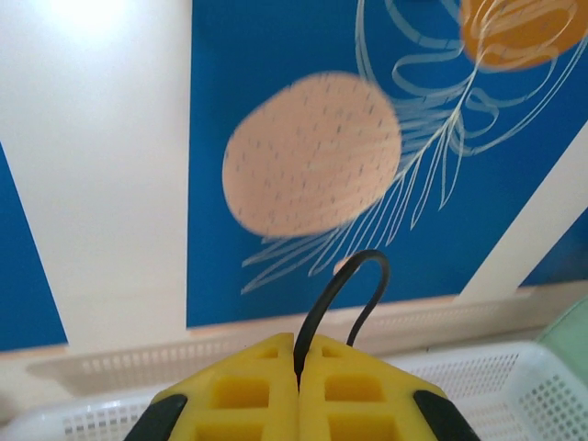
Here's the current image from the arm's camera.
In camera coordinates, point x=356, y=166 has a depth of 14 in.
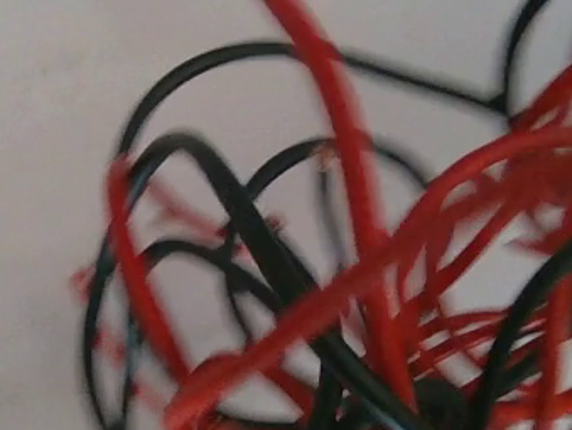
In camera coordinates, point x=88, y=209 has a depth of 8 in.
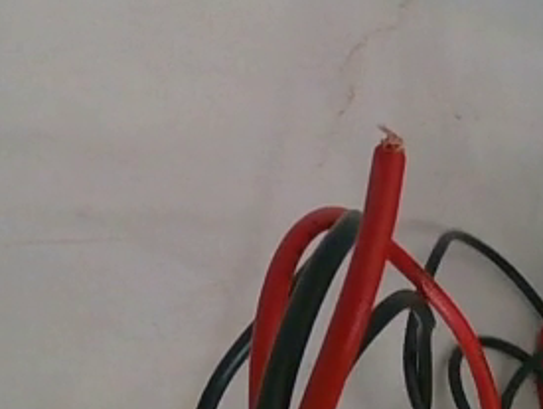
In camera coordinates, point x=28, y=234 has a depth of 7 in.
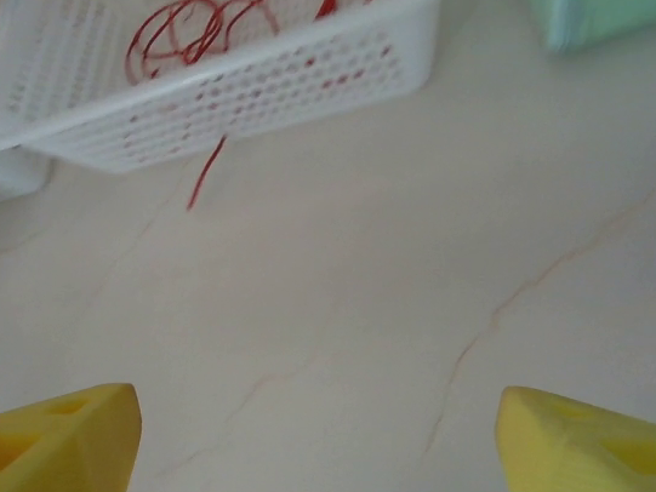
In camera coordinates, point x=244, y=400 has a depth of 11 in.
